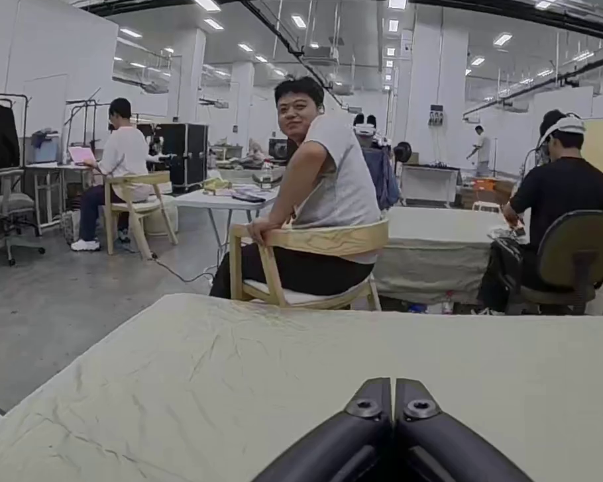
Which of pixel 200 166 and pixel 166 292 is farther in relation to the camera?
pixel 200 166

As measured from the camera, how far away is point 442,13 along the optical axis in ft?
18.191

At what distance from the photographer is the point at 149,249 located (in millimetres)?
3092

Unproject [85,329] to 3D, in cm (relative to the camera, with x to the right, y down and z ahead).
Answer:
(-119.8, 48.0, 186.1)

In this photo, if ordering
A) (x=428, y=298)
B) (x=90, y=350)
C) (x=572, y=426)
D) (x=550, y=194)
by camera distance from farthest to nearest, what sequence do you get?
(x=428, y=298)
(x=550, y=194)
(x=90, y=350)
(x=572, y=426)

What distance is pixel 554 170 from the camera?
135.7cm

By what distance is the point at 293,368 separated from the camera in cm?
82.0

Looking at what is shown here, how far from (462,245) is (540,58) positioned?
7310mm

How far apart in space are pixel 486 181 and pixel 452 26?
294.9cm

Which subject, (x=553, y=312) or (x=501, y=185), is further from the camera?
(x=501, y=185)

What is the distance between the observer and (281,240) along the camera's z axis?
120.6 cm

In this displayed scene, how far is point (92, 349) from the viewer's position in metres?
0.834

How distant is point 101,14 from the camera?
20.587 feet

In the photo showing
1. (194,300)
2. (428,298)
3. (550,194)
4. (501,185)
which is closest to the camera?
(194,300)

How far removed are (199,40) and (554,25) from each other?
720.9cm

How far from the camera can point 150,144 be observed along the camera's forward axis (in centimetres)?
588.9

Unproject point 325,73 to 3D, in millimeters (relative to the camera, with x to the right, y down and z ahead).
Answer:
(387, -3597, 7639)

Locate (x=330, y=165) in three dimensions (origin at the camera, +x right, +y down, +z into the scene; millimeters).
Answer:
(90, -246, 1211)

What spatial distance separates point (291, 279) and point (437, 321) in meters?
0.510

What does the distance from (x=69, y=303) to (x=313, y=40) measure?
7.562m

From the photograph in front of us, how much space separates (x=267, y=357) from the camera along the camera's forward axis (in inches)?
34.09

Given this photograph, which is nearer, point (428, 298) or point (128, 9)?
point (428, 298)

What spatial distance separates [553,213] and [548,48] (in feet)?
24.814
